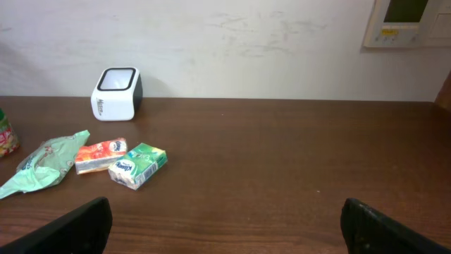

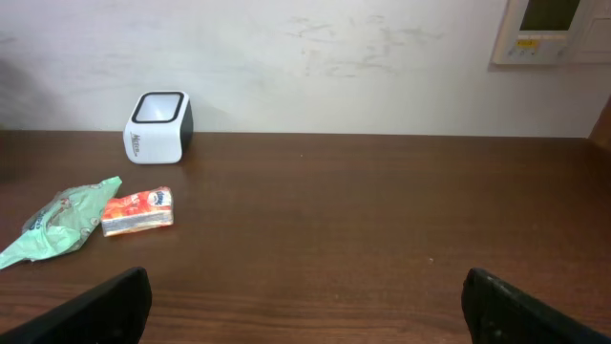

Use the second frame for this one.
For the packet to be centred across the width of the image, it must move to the right.
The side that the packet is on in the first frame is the left.
